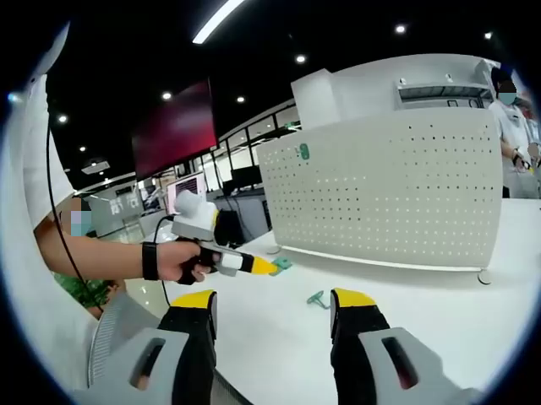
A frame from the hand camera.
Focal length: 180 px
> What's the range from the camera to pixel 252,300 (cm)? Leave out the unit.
38.4
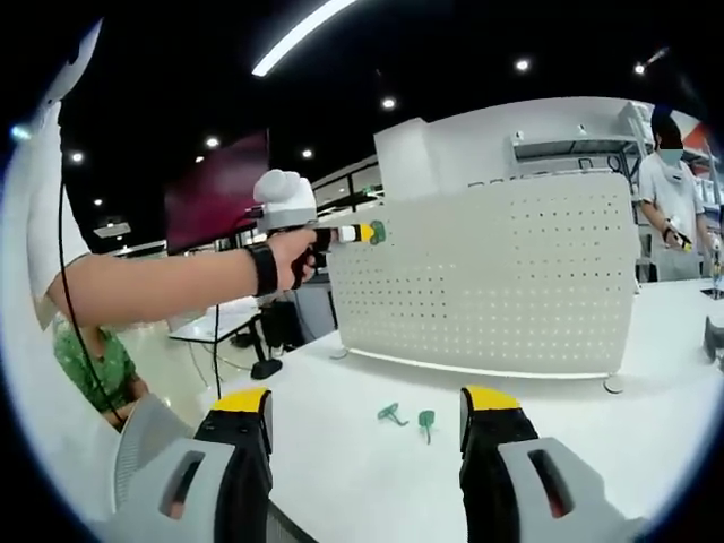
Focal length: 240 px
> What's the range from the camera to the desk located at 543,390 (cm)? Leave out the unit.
31.2
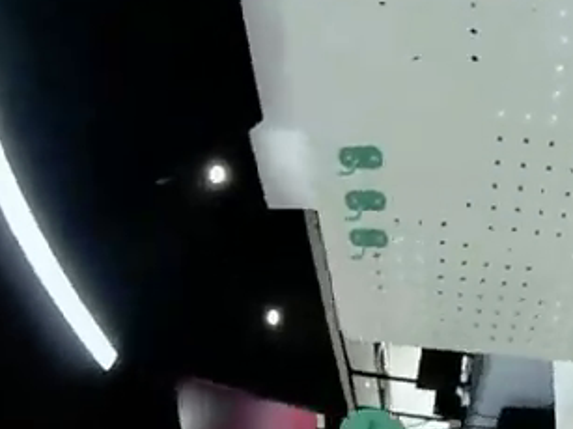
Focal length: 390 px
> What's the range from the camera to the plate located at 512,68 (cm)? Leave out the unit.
28.7
